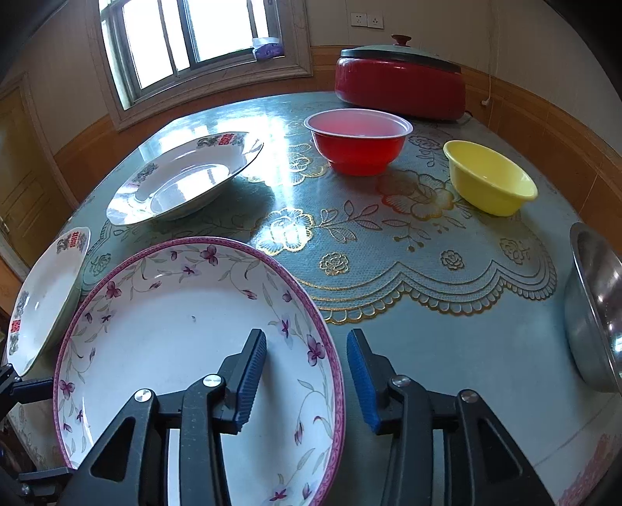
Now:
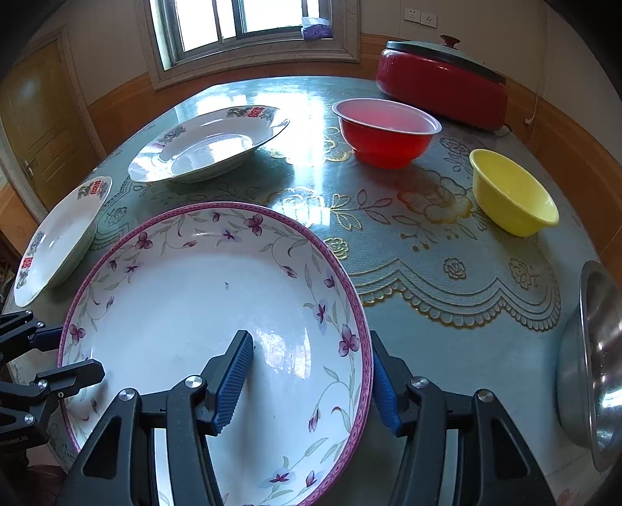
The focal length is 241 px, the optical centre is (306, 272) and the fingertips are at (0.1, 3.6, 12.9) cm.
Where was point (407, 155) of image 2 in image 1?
[384, 159]
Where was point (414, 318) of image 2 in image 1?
[426, 315]
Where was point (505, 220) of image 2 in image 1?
[487, 204]
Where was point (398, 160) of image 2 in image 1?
[375, 165]
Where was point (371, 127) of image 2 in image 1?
[344, 137]
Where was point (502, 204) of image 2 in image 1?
[482, 189]
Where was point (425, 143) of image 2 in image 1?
[399, 144]
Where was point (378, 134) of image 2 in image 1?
[352, 143]
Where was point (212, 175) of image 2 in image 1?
[193, 209]
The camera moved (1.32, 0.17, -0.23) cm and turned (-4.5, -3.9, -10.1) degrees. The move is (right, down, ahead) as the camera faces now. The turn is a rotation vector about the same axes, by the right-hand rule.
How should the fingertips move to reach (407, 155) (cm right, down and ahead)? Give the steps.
Match in image 1: (384, 159)
Lens distortion: too large to triangulate
Depth ≈ 20.2 cm
Right of the camera ≈ 10.0 cm
Down from the camera ≈ -11.5 cm
From the fingertips = (right, down, depth) - fingertips = (10.0, -11.5, 20.2) - (0.1, 3.6, 12.9) = (9.9, -15.1, 7.3) cm
Between the fingers? no
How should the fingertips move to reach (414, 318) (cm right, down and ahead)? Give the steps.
Match in image 1: (426, 315)
Lens distortion: too large to triangulate
Depth ≈ 13.6 cm
Right of the camera ≈ 6.6 cm
Down from the camera ≈ 2.9 cm
From the fingertips = (right, down, depth) - fingertips = (6.6, 2.9, 13.6) - (0.1, 3.6, 12.9) = (6.5, -0.7, 0.7) cm
Between the fingers? no
